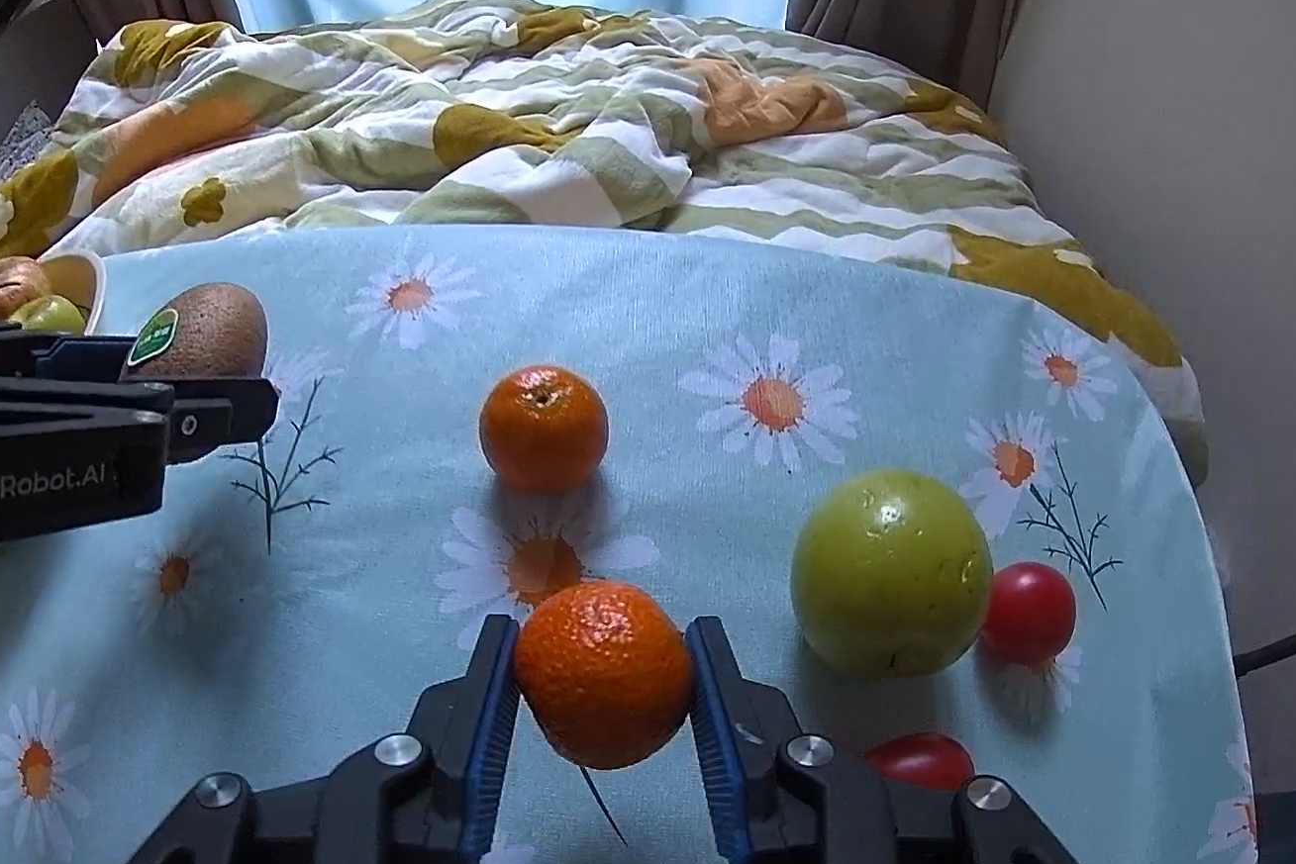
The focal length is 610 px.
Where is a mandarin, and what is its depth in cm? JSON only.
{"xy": [605, 673], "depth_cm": 9.8}
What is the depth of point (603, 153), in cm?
48.3
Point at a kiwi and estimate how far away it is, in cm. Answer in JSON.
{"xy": [215, 341], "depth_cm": 14.1}
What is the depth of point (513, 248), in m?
0.243
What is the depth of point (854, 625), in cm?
12.7
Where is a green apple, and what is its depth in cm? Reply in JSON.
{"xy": [890, 574], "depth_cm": 12.2}
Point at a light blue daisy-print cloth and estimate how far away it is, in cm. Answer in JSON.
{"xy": [695, 302], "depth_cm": 22.6}
